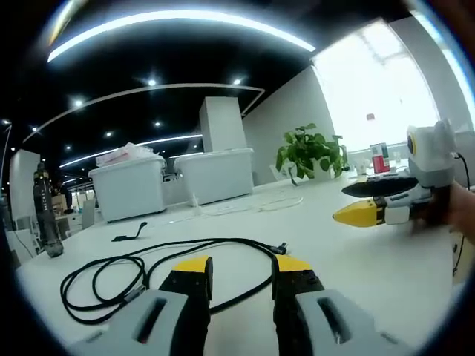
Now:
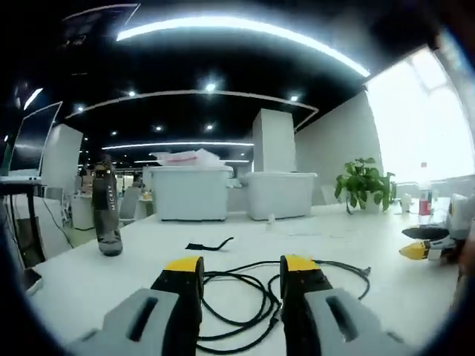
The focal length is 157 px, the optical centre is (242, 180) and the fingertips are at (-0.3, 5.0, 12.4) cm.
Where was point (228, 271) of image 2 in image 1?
[128, 254]
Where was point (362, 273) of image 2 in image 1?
[273, 251]
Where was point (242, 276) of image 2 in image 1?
[136, 257]
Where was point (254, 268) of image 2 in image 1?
[156, 250]
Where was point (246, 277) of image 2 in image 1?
[137, 258]
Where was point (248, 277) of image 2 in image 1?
[139, 258]
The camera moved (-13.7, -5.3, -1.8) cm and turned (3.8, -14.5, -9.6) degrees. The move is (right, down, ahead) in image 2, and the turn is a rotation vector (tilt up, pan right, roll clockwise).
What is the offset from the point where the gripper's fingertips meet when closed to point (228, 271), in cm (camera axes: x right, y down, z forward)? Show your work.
Same point in image 1: (128, 254)
Lens distortion: too large to triangulate
Depth by eye: about 25.7 cm
Right of the camera: about -2.6 cm
Down from the camera: about 16.8 cm
From the fingertips = (right, down, depth) - fingertips = (-2.6, 16.8, 25.7) - (-0.3, 5.0, 12.4) = (-2.3, 11.8, 13.3) cm
Would the fingertips close on that exact spot? no
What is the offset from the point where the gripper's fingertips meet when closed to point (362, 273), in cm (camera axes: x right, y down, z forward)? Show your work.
Same point in image 1: (273, 251)
Lens distortion: too large to triangulate
Depth by eye: about 17.6 cm
Right of the camera: about 20.9 cm
Down from the camera: about 16.1 cm
From the fingertips = (right, down, depth) - fingertips = (20.9, 16.1, 17.6) - (-0.3, 5.0, 12.4) = (21.2, 11.1, 5.2) cm
Would the fingertips close on that exact spot? no
